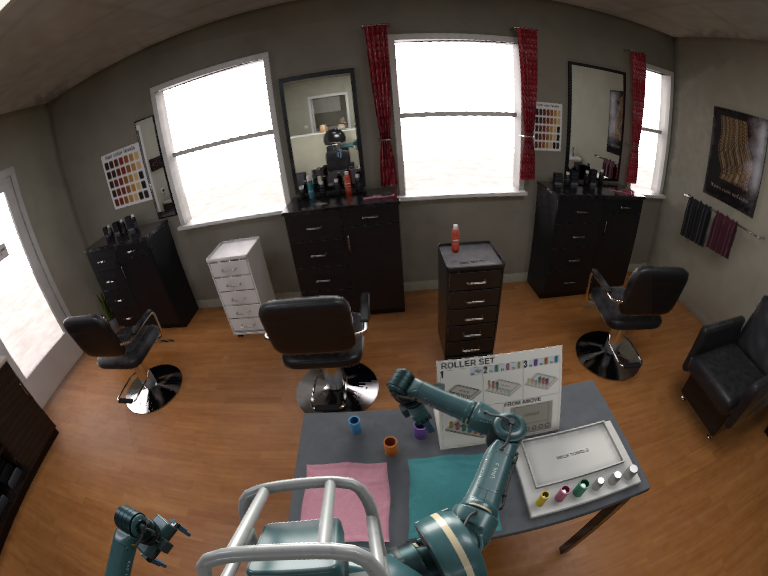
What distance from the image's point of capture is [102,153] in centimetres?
237.6

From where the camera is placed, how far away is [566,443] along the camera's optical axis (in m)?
0.932

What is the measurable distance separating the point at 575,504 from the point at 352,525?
25.59 inches

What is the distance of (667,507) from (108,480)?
3.489 m

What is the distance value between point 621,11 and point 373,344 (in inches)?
142.14

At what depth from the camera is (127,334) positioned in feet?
6.984

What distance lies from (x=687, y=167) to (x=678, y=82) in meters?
0.893

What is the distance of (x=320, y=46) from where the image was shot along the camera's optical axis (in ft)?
7.000

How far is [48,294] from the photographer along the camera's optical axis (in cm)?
227.4

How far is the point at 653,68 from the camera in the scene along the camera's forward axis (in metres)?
2.064

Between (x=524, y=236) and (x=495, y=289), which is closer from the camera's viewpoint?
(x=495, y=289)

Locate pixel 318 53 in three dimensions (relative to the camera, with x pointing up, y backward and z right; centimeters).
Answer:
(179.9, -216.3, -50.3)

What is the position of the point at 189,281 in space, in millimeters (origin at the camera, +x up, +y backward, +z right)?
(68, -3169, -2027)

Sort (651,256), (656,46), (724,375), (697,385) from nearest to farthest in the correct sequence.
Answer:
(724,375) → (697,385) → (656,46) → (651,256)

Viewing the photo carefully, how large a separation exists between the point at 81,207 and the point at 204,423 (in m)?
2.811

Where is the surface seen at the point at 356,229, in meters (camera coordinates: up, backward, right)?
(0.436, -2.520, -0.205)

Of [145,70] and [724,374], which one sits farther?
[145,70]

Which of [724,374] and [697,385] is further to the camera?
[697,385]

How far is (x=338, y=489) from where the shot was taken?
909 mm

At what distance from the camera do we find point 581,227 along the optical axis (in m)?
2.537

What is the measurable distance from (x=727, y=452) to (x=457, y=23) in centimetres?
367.1

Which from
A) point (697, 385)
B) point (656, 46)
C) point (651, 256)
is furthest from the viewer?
point (651, 256)

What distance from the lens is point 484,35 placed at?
2.084m
